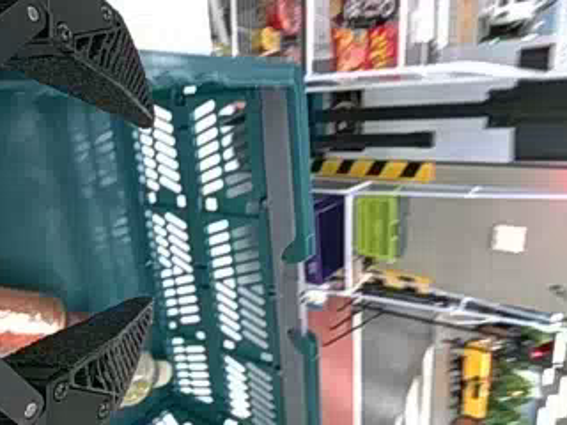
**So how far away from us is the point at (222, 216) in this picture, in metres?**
0.407 metres

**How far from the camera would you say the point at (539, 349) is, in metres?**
6.407 metres

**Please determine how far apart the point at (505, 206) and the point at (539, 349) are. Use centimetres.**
620.6 centimetres

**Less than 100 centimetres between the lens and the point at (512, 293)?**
no

